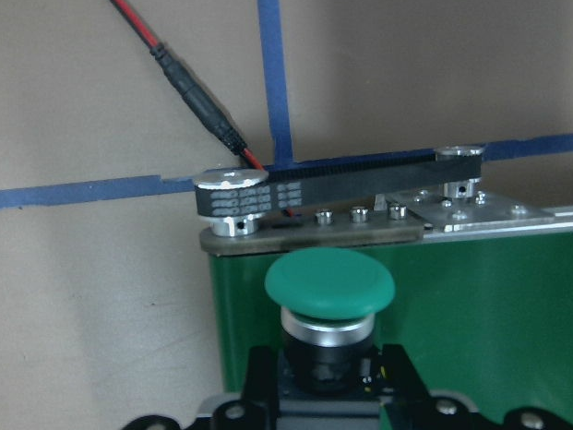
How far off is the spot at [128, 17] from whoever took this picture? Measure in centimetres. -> 19.3 cm
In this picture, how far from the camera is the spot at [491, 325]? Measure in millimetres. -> 170 mm
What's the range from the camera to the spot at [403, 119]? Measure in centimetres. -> 21.8 cm
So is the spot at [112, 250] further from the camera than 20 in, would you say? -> no
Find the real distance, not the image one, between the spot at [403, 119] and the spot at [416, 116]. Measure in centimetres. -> 0.7 cm
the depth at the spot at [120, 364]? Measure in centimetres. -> 24.0 cm
